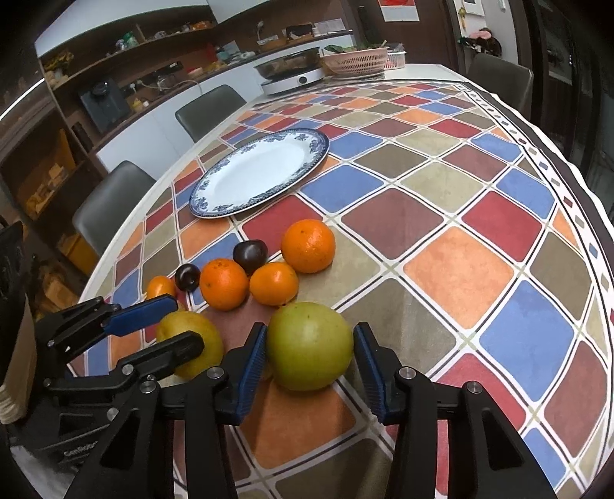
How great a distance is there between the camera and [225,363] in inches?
3.33

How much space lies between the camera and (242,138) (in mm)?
469

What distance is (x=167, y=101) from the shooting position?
2.922 ft

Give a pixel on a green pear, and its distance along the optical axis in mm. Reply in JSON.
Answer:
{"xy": [310, 345], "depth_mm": 104}

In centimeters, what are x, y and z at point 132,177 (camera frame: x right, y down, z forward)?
(-72.3, -35.4, 71.2)

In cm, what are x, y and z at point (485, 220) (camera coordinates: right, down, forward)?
(15.3, -3.9, 16.4)

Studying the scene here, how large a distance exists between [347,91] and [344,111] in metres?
0.193

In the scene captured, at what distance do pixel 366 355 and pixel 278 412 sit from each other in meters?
0.077

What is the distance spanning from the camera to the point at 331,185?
0.247m

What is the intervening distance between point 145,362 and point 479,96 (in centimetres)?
70.8

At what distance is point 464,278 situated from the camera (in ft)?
0.467

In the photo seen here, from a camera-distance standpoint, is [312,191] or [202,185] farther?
[202,185]

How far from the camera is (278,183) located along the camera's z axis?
272 mm

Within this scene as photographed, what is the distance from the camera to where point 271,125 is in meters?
0.458

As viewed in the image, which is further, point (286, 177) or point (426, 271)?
point (286, 177)

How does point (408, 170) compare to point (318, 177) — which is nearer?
point (408, 170)

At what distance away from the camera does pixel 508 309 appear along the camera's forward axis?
4.63 inches

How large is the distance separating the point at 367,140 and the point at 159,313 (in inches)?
12.56
